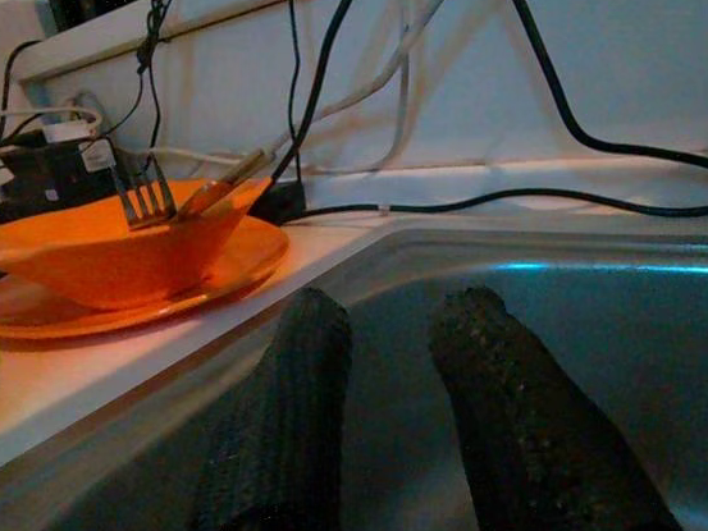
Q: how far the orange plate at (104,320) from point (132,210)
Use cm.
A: 7.6 centimeters
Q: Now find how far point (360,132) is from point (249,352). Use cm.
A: 26.4 centimeters
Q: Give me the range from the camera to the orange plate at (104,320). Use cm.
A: 31.9 centimeters
